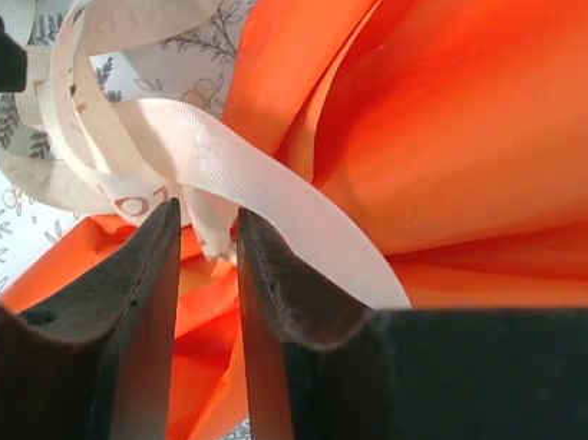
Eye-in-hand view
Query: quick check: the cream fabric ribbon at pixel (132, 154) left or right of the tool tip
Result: left
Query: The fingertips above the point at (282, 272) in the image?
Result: yes
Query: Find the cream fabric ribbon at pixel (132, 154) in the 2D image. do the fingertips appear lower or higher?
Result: lower
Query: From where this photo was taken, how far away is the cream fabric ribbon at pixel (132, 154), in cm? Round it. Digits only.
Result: 15
